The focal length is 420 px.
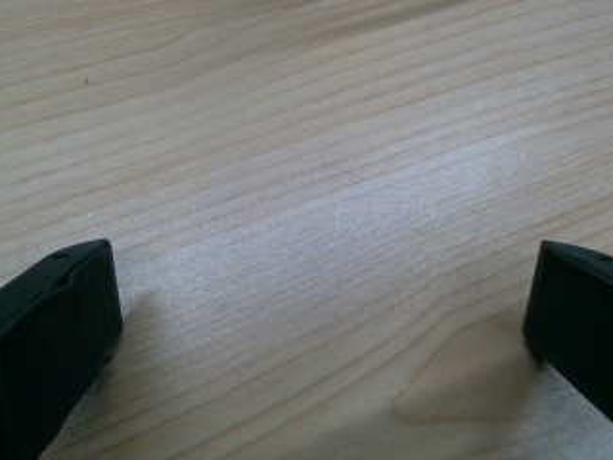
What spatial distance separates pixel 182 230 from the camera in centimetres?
10.6

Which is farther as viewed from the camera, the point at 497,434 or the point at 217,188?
the point at 217,188

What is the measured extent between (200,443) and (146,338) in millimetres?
26

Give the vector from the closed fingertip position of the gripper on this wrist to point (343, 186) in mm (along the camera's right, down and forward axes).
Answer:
(8, -19, 1)

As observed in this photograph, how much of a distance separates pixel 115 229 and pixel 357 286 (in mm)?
64

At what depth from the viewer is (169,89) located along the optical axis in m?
0.127

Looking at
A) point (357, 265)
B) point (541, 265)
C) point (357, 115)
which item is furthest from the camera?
point (357, 115)

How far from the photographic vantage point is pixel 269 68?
0.437ft

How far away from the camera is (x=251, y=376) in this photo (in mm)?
92

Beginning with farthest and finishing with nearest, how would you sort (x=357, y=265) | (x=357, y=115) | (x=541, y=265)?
(x=357, y=115), (x=357, y=265), (x=541, y=265)

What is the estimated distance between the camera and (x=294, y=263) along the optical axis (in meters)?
0.104

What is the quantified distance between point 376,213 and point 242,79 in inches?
2.40

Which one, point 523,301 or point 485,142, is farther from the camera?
point 485,142

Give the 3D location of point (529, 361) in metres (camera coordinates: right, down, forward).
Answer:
(0.050, 0.030, 0.097)

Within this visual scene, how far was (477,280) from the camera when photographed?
10.5cm

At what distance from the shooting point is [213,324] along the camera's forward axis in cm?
9.6

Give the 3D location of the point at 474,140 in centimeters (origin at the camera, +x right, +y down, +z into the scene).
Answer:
(4.9, -2.6, 12.4)

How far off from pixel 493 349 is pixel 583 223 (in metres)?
0.045

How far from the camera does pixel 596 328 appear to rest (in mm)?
73

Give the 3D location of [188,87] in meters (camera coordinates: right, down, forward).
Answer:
(-0.037, -0.045, 0.128)

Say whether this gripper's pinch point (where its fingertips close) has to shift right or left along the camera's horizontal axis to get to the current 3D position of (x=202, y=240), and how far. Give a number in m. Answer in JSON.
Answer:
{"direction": "left", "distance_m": 0.029}

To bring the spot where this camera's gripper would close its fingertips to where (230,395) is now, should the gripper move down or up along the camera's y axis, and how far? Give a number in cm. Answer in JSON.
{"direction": "down", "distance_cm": 2.9}

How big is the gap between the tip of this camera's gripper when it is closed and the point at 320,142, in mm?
34

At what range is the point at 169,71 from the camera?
0.428 feet

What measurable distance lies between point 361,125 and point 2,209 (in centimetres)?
10.2

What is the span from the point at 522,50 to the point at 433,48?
0.029m
